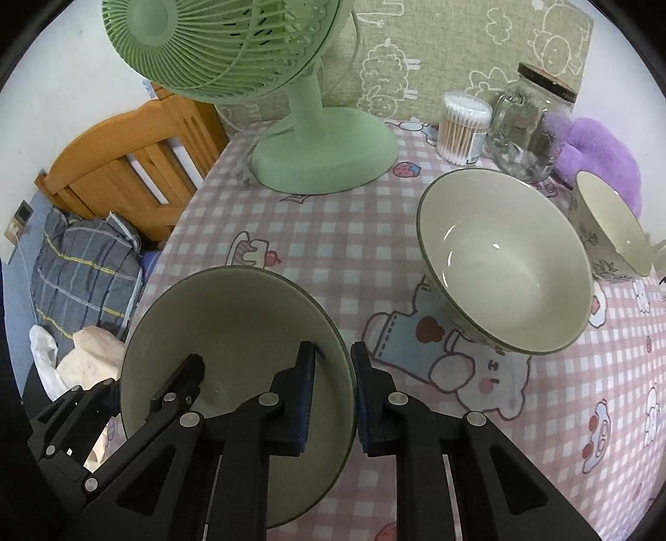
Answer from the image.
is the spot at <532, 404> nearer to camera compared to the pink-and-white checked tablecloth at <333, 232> Yes
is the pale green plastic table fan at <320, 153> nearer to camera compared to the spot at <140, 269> Yes
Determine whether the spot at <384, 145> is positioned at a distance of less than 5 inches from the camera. No
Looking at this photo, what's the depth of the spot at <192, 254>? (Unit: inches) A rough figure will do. 9
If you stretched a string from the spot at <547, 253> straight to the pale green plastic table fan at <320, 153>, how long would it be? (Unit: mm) 226
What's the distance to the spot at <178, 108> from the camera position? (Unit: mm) 273
